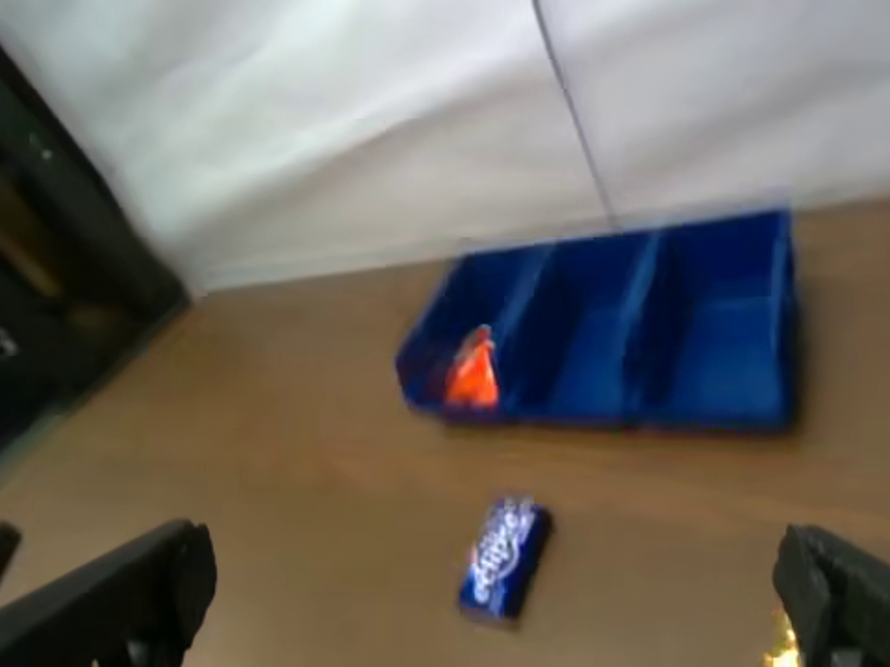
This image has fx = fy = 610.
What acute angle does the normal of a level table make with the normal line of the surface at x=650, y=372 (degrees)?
86
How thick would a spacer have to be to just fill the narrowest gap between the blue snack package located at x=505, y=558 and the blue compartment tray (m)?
0.062
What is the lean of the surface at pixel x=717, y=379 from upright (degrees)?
88
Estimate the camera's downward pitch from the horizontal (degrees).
32
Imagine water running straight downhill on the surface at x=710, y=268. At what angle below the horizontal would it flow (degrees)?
89
